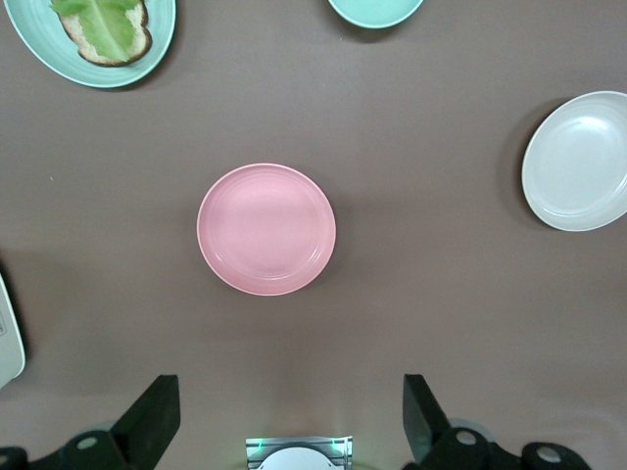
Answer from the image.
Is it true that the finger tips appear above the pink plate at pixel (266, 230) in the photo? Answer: No.
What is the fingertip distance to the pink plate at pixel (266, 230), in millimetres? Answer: It's 417 mm.
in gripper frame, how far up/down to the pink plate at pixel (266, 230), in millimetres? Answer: It's 39 mm up.
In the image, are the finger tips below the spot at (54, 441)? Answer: No.
